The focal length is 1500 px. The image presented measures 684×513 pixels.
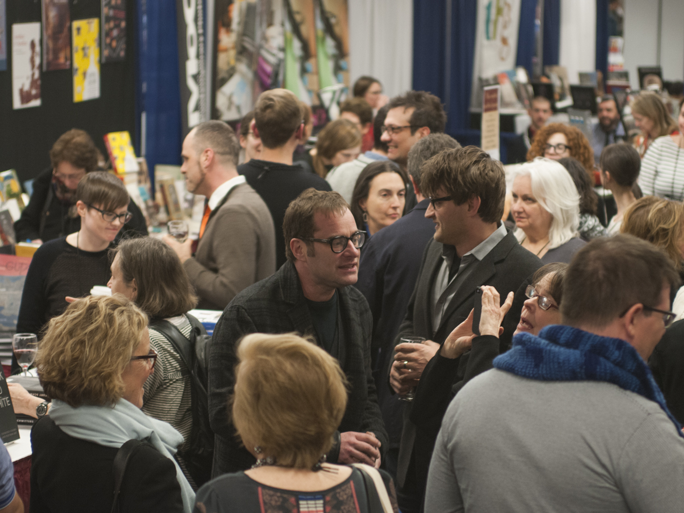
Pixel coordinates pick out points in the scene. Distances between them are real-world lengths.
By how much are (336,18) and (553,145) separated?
696 cm

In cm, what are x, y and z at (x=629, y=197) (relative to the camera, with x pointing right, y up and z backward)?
(178, 37, -927)

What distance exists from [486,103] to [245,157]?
1821 mm

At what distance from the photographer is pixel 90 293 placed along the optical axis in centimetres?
652

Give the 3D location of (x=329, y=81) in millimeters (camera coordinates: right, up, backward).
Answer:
(-145, 1976, -16922)

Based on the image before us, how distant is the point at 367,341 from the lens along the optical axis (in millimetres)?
5039

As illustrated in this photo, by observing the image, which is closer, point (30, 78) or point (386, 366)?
point (386, 366)

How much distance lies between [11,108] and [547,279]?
6697 millimetres

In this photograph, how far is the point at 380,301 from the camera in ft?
21.5

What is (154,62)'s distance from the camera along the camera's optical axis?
1190 centimetres

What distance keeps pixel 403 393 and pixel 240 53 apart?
30.9 ft

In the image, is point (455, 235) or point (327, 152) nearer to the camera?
point (455, 235)

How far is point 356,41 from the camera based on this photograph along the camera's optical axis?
59.2 feet

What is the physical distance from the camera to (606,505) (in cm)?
267

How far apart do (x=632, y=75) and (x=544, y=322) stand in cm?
3305

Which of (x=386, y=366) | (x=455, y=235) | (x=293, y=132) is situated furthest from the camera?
(x=293, y=132)

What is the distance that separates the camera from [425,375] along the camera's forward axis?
4.45 m

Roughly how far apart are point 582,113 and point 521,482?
38.7 ft

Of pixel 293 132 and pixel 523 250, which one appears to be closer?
pixel 523 250

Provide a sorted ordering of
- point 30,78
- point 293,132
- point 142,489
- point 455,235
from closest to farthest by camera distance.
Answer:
point 142,489, point 455,235, point 293,132, point 30,78

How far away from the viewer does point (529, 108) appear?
19.5 meters

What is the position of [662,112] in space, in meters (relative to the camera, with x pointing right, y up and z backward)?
(2.66, 1.19, -12.45)

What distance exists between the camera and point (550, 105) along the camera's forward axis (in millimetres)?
18184
